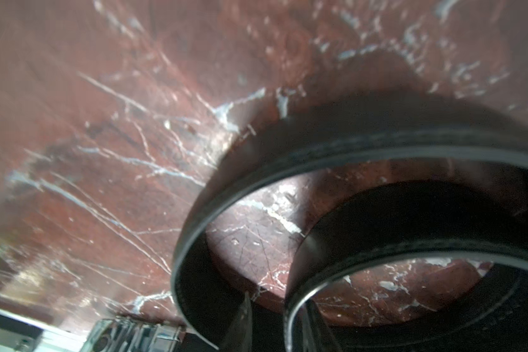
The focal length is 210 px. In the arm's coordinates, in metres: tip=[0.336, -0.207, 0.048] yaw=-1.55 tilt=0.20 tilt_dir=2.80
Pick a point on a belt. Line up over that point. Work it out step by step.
Belt: at (514, 321)
Spot straight below the gripper: (281, 250)
Offset right in the picture ~ 0.117 m
Offset up in the picture ~ -0.015 m
Picture right, in the arm's axes = (cos(yaw), sin(yaw)) = (cos(-1.55), sin(-1.55)) = (0.021, -1.000)
Picture up, in the arm's axes = (-sin(yaw), cos(yaw)) = (1.000, 0.021)
Move = offset right * picture right + offset up * picture up = 0.117 * (0.021, -1.000) + (-0.015) * (1.000, 0.021) = (-0.013, -0.117) m
New position = tip + move = (0.336, -0.207) + (-0.013, -0.117) = (0.323, -0.324) m
Length of the move = sqrt((-0.013)**2 + (-0.117)**2) = 0.118 m
Lined up already (within 0.02 m)? 0.118 >= 0.02, so no
